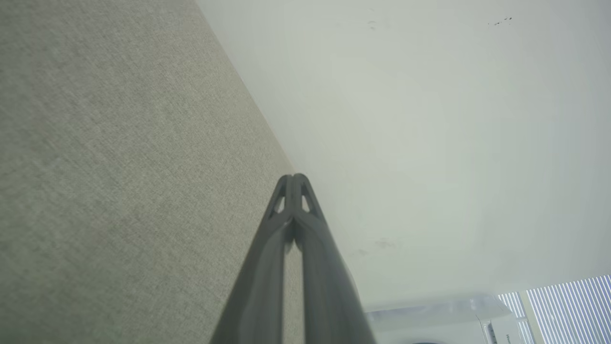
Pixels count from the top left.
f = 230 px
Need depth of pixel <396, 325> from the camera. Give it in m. 1.114m
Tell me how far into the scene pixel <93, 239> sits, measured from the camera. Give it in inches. 4.9in
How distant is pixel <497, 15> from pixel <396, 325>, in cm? 127.5cm
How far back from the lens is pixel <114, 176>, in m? 0.144m
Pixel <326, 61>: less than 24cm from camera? No
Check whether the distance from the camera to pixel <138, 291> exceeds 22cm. No
